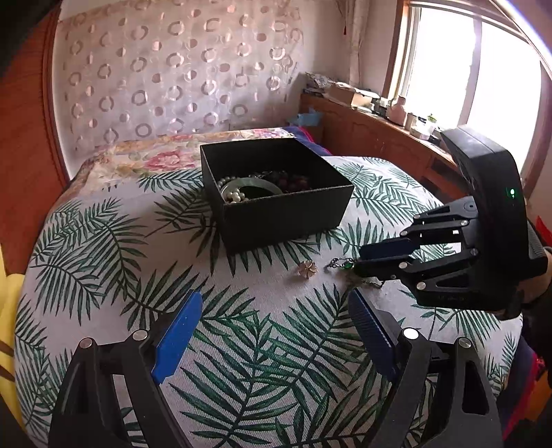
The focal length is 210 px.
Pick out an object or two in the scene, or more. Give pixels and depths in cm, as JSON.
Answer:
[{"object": "black jewelry box", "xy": [286, 217], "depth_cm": 18.1}, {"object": "palm-leaf bedspread", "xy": [104, 248], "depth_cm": 16.6}, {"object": "floral quilt", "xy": [162, 159], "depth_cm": 91.2}]

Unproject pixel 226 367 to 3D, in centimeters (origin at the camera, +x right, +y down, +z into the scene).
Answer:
(-3.2, 8.7, 11.7)

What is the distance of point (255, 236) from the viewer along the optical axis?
0.592 ft

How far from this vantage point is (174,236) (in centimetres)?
19.2

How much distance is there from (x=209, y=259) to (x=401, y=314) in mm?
178

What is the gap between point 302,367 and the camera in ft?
0.401

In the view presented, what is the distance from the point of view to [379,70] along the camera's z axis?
1344mm

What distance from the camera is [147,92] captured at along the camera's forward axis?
124.9cm

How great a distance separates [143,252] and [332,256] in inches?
7.14

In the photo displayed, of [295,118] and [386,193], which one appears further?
[295,118]

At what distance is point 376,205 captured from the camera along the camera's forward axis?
0.274 meters

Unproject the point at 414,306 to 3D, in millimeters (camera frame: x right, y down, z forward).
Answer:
(132, 69, 163)

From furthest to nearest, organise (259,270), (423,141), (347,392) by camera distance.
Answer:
1. (423,141)
2. (259,270)
3. (347,392)

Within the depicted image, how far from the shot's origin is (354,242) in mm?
216

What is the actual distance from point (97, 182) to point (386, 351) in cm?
105.4

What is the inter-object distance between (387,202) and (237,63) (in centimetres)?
192.1

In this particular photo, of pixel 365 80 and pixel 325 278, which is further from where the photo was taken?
pixel 365 80

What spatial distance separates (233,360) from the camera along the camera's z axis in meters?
0.121
